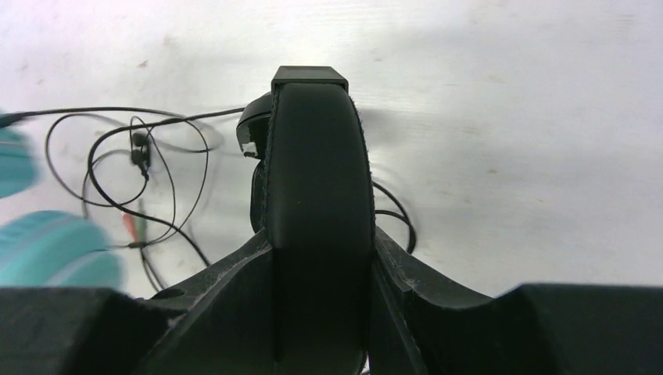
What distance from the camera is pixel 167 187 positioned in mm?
352

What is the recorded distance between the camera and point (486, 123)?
27.1cm

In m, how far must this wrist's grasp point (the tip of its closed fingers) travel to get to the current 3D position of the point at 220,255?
0.229

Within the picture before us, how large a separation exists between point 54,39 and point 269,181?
41.3cm

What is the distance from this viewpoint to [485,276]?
284mm

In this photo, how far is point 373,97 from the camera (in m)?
0.291

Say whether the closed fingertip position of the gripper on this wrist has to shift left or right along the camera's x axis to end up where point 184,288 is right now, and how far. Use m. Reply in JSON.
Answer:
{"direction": "left", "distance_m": 0.029}

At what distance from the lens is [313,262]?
0.103 meters

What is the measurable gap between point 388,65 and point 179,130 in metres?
0.213

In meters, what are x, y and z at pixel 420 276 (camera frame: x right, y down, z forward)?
(0.023, 0.023, 0.085)

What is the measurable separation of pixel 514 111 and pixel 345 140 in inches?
8.35

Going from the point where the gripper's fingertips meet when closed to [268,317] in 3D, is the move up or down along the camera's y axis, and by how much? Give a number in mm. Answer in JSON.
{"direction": "down", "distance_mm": 21}

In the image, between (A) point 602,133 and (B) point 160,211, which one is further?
(B) point 160,211

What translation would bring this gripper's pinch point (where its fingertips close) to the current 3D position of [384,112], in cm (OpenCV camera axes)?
(5.0, -8.2, 14.1)

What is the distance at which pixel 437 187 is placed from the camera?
0.286 metres

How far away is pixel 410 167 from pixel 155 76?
268 millimetres

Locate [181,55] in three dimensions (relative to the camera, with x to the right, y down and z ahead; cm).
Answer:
(-14.5, -13.0, 33.2)

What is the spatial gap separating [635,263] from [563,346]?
1.026 feet

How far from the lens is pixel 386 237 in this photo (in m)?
0.118

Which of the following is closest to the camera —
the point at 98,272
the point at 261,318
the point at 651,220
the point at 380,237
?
the point at 261,318

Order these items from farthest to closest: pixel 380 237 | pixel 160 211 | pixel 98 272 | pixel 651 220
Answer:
pixel 160 211 > pixel 651 220 > pixel 98 272 > pixel 380 237

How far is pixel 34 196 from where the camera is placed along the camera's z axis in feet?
1.309

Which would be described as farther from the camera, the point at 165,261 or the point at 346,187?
the point at 165,261

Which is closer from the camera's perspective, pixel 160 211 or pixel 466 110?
pixel 466 110

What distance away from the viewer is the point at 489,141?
27.2cm

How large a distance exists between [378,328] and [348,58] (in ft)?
0.812

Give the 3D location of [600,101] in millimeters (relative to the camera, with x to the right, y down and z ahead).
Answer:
(203, -64, 250)
